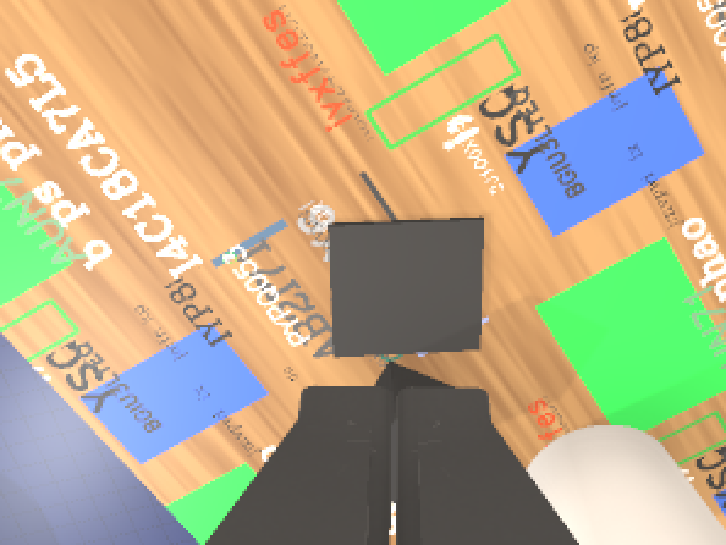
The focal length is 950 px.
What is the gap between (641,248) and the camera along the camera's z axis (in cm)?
33.3

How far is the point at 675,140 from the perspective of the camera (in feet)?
1.027

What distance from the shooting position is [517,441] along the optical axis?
374 millimetres

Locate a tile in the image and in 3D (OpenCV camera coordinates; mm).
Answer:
(407,287), at (16, 5, 335)

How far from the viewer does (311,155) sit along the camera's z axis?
12.22 inches

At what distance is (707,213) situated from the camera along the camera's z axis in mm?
328
